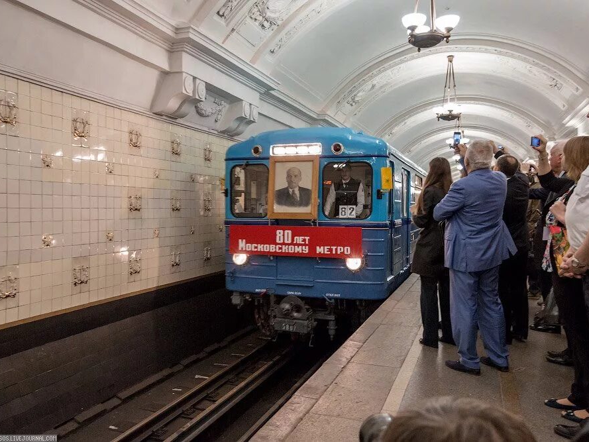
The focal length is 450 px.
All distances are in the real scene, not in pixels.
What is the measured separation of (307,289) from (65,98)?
378 cm

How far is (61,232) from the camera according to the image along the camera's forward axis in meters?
5.10

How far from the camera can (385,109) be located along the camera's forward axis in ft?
56.1

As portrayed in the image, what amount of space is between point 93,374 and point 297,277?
2.80 metres

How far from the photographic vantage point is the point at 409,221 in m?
8.33

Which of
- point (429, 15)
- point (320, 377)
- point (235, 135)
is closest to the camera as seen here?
point (320, 377)

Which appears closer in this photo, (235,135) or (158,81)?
(158,81)

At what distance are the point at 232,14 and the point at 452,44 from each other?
7.47m

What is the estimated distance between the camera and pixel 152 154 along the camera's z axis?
6.59 metres

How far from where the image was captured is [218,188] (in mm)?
8373

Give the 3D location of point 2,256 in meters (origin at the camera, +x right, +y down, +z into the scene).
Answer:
(-2.93, 0.35, 4.45)

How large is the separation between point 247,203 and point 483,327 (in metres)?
3.69

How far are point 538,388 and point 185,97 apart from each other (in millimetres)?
5750

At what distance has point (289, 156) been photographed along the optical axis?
6.13m

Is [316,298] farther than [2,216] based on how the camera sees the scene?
Yes

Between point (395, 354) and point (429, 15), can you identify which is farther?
point (429, 15)

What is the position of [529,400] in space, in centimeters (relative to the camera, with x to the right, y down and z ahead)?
(182, 139, 346)

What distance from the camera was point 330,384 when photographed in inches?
157

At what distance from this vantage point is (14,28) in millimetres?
4458

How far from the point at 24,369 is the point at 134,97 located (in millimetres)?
3728

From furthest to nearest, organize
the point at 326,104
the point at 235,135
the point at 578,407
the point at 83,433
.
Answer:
the point at 326,104 → the point at 235,135 → the point at 83,433 → the point at 578,407

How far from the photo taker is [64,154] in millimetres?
5111

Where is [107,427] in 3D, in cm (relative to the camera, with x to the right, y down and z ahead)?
(-212, 234, 503)
